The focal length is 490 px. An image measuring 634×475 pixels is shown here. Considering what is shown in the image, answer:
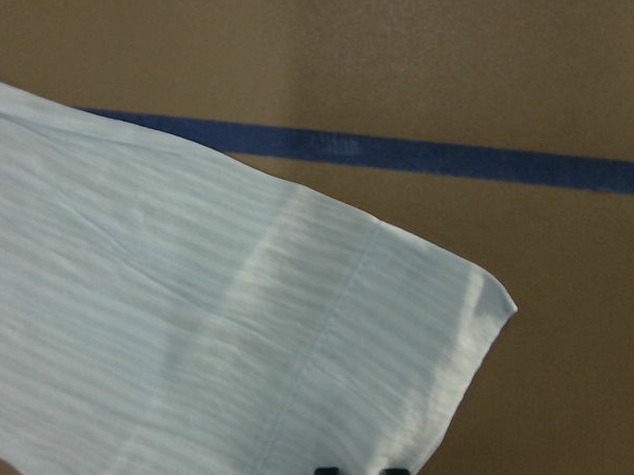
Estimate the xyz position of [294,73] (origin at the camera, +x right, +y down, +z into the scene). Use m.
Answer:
(-0.007, -0.053, 0.159)

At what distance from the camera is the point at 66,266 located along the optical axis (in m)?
0.162

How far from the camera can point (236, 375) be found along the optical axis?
155 mm

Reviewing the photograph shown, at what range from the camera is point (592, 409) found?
0.148 metres

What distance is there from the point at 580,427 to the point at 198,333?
0.121m

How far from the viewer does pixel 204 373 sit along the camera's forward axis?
0.512ft

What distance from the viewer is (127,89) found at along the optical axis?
164mm

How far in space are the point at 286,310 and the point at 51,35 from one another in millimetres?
123

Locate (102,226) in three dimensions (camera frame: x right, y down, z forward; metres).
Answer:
(-0.071, -0.004, 0.162)

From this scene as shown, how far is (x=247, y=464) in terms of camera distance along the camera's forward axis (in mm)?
154

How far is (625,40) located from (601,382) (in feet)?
0.347

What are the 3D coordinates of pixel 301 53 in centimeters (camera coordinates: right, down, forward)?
(-0.5, -6.0, 15.9)

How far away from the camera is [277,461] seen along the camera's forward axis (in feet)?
0.502

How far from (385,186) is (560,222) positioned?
0.180 feet

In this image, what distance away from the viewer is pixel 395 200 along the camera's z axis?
155 mm

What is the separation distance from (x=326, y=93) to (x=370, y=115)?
0.64 inches

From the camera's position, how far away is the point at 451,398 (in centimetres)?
15.0
